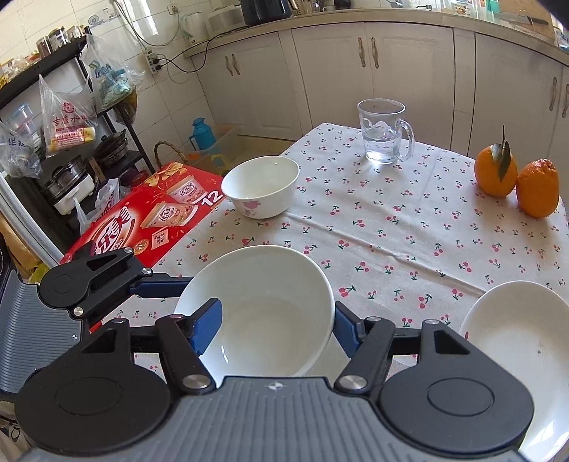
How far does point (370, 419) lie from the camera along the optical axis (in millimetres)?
44

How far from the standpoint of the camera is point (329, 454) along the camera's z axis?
3.6cm

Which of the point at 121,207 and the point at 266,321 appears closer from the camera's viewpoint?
the point at 266,321

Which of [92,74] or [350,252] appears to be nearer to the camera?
[350,252]

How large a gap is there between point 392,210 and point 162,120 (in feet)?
5.427

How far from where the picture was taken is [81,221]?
92.5 centimetres

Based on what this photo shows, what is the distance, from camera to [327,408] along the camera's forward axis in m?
0.048

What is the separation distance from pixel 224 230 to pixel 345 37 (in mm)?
1045

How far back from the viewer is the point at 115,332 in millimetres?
78

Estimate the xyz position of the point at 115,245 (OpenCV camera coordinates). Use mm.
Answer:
(-337, 2, 482)

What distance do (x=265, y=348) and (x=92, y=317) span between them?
0.116 m

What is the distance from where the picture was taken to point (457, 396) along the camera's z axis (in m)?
0.044

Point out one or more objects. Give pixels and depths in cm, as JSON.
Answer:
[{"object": "small flowered bowl", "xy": [261, 187], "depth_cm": 40.7}]

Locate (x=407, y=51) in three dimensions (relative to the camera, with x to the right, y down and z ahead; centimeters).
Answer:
(51.4, -75.3, 73.5)

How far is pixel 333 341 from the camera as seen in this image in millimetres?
234

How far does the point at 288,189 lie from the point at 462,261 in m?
0.235

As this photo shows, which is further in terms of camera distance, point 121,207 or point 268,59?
point 268,59

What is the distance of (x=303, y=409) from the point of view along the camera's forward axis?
0.158 feet
